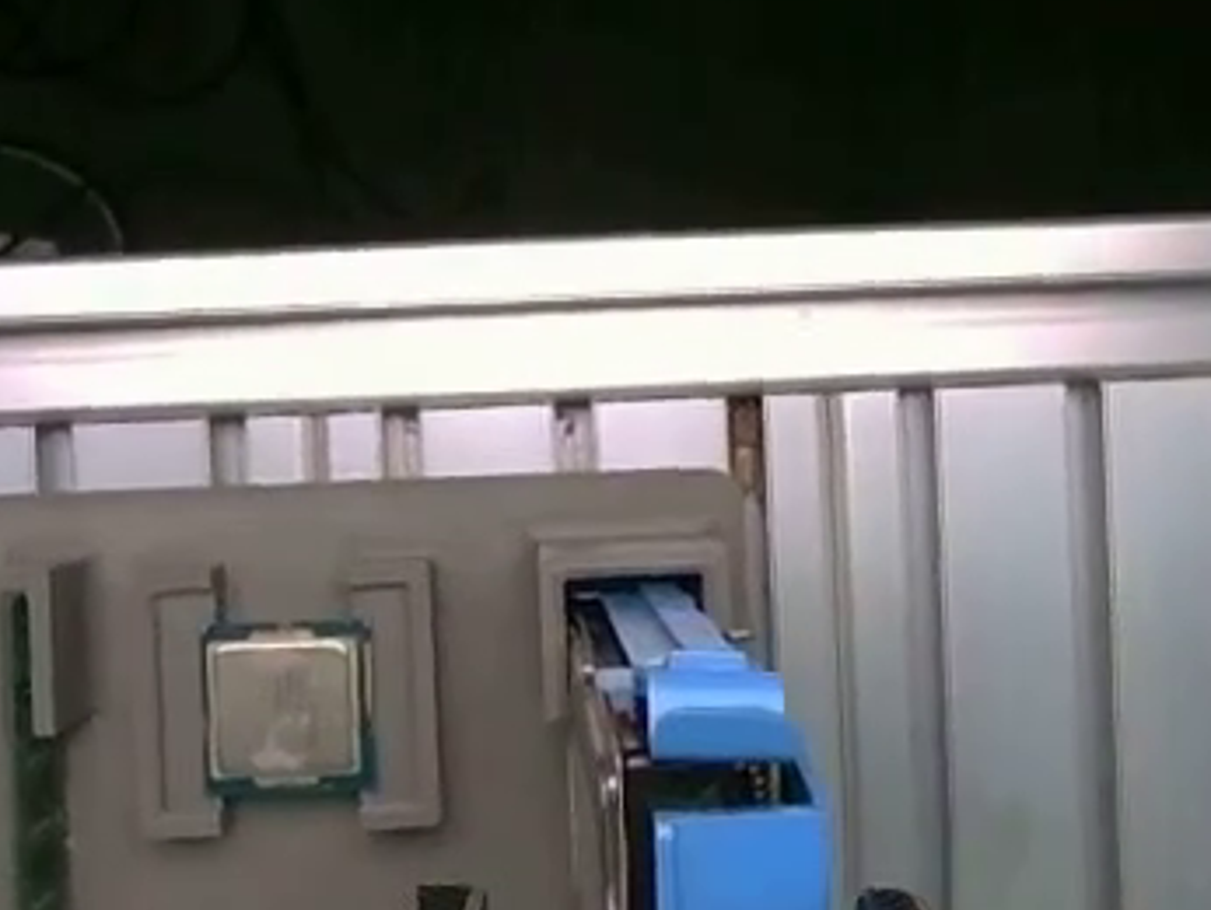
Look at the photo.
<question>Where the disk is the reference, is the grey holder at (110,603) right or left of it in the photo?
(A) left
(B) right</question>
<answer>A</answer>
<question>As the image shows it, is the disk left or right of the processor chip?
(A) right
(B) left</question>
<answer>A</answer>
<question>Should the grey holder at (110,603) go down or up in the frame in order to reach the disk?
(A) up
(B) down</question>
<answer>B</answer>
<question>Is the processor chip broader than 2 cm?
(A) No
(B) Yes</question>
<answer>B</answer>
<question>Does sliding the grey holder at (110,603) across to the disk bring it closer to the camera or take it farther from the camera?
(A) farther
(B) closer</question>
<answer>B</answer>
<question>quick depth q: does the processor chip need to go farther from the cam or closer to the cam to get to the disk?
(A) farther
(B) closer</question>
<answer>B</answer>
